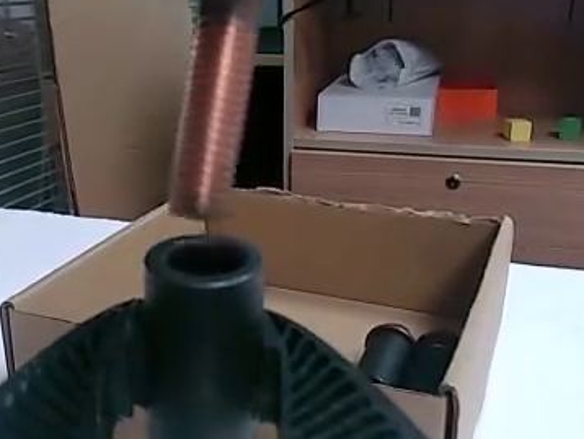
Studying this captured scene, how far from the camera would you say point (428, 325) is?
1.373 ft

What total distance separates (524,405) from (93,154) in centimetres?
135.5

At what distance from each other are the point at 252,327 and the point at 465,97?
5.692 ft

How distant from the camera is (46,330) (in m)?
0.279

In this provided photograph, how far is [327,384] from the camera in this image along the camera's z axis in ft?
0.371

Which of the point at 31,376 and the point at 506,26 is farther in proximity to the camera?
the point at 506,26

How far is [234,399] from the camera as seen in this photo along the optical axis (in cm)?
13.1

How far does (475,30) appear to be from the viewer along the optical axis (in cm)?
173.9

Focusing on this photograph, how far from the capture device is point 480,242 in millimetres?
406

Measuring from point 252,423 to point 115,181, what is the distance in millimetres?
1571

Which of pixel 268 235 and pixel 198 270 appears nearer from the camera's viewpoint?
pixel 198 270

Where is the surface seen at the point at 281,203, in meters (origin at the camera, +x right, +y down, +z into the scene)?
(-0.006, -0.010, 0.436)

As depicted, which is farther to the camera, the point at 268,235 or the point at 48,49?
the point at 48,49

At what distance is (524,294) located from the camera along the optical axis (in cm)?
45.5

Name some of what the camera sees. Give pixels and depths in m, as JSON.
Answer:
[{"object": "black sleeve", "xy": [203, 372], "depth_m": 0.127}, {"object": "box", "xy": [455, 299], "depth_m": 0.426}]

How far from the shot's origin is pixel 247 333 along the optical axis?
0.421 feet

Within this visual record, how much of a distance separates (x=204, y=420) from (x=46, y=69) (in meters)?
1.445

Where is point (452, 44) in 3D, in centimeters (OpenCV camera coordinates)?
(37.3, -40.8, 176.2)
